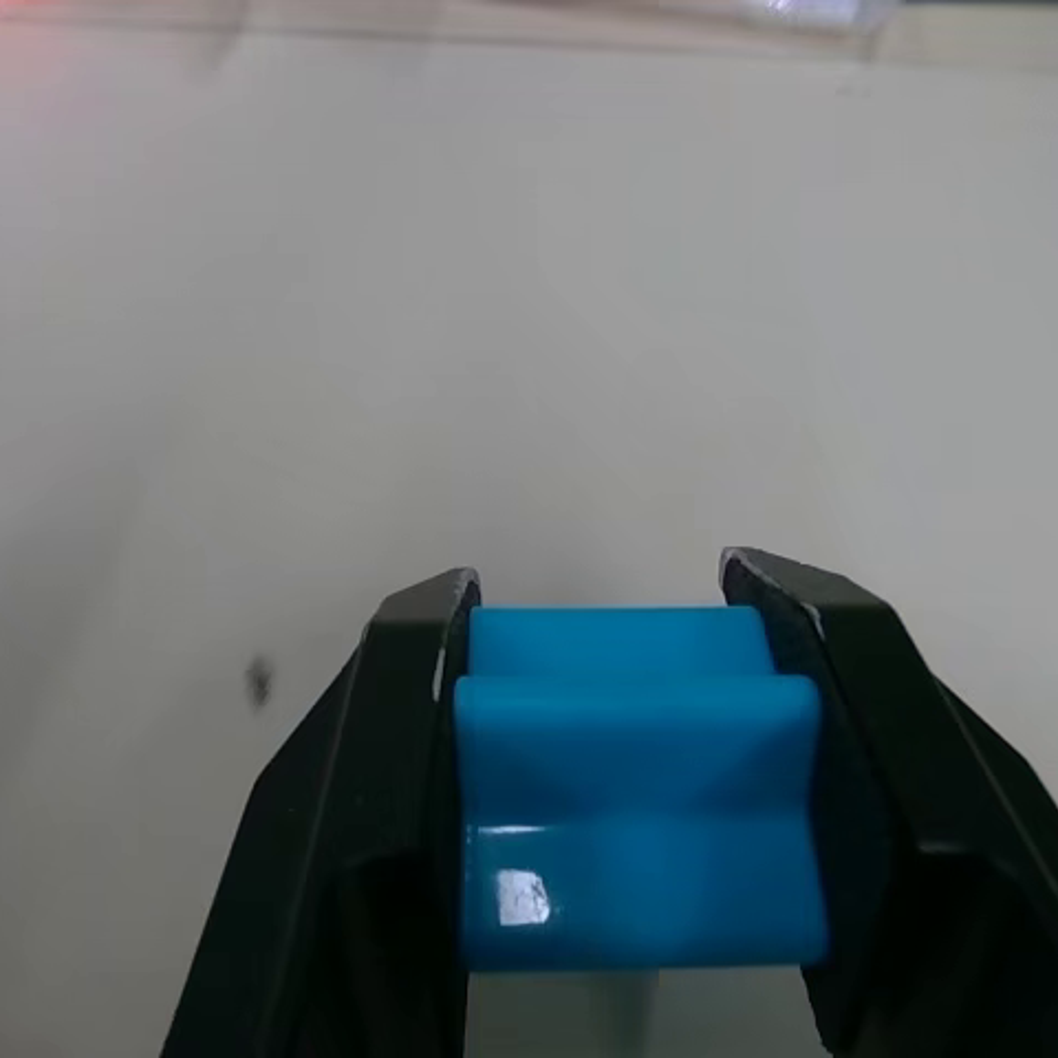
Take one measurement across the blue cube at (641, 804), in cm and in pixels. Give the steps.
Actual size ≈ 3.1 cm
Opposite edges: (636, 612), (646, 969)
Apparent size = sqrt((646 - 636)^2 + (969 - 612)^2) = 357 px
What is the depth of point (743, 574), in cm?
9.1
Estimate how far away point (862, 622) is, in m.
0.070
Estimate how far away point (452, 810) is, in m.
0.065
